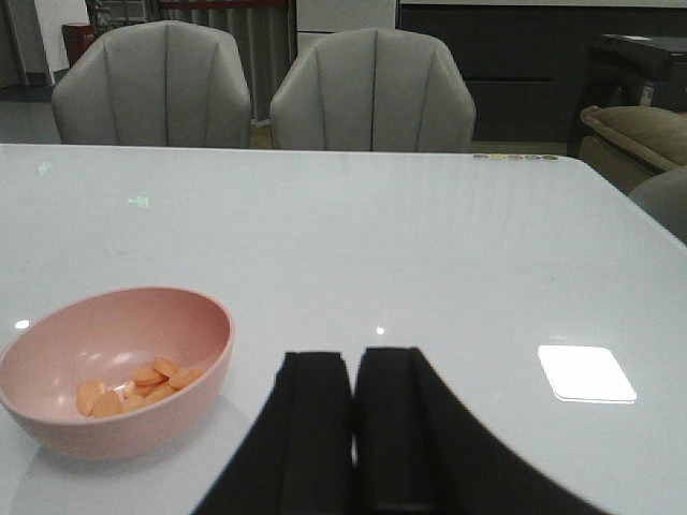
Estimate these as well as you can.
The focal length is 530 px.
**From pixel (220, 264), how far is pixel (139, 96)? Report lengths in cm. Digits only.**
97

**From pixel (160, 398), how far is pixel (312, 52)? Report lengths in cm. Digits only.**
109

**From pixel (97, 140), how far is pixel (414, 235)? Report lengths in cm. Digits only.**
101

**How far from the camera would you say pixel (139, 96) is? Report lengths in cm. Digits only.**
134

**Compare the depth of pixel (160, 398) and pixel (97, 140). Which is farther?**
pixel (97, 140)

